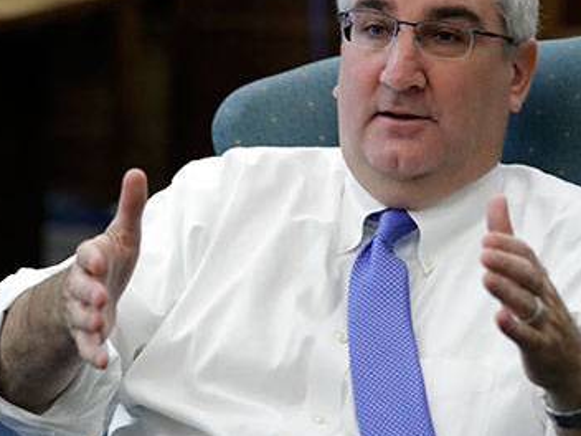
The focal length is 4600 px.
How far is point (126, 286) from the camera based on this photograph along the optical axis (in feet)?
13.6

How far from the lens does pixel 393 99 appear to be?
4.44 meters

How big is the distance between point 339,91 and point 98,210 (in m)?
8.08

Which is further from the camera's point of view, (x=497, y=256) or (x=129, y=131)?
(x=129, y=131)

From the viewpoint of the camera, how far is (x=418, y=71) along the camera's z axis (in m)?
4.44

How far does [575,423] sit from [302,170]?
3.56ft

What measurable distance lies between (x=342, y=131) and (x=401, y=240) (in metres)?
0.16

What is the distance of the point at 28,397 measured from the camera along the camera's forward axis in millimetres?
4240

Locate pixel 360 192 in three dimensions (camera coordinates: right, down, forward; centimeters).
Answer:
(7, -3, 460)

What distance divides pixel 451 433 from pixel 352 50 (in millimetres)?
510

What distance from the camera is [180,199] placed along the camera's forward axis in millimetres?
4609

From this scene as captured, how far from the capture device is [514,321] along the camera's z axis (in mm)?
3511

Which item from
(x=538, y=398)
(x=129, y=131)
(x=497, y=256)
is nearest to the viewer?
(x=497, y=256)

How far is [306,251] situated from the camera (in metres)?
4.55

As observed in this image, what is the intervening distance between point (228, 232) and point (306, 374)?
0.26m

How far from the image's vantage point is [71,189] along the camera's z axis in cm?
1303

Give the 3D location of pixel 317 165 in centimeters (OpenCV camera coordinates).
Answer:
(3, -5, 473)

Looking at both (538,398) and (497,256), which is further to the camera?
(538,398)

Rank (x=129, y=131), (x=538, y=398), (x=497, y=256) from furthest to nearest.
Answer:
(x=129, y=131) → (x=538, y=398) → (x=497, y=256)

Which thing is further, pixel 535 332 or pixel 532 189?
pixel 532 189

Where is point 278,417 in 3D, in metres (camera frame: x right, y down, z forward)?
(-0.01, 0.19, 4.32)

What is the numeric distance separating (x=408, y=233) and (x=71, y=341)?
0.53 metres

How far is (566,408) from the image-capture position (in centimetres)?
366
